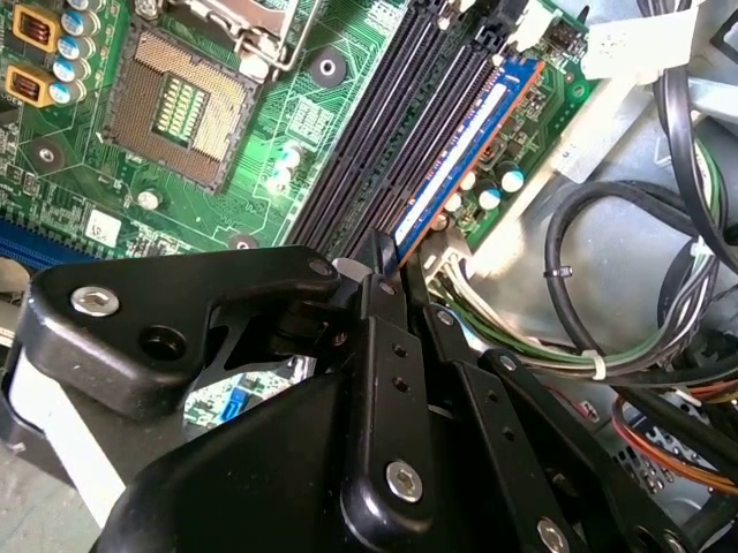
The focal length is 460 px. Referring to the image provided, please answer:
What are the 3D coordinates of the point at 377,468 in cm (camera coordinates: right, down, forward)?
(0.1, 2.7, 6.2)

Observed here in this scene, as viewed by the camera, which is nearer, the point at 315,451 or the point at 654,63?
the point at 315,451

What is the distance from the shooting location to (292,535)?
0.056 metres

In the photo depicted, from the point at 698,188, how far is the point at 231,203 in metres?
0.149

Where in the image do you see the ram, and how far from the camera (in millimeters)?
(461,150), 144 millimeters

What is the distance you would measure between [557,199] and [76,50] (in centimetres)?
17.5

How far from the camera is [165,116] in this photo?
0.155 m

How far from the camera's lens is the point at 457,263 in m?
0.156

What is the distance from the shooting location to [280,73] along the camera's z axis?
14.9 centimetres

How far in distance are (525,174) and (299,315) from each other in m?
0.104

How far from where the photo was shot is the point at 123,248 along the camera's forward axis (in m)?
0.182

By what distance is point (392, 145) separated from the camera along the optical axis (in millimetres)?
159

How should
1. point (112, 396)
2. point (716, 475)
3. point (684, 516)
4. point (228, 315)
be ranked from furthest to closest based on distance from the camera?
point (684, 516), point (716, 475), point (228, 315), point (112, 396)

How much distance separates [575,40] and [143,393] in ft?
0.507

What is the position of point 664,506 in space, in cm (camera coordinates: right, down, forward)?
(14.4, 11.2, 21.9)

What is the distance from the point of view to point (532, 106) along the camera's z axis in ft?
0.504

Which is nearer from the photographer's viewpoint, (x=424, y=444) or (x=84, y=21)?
(x=424, y=444)

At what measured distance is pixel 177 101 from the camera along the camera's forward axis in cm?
15.3
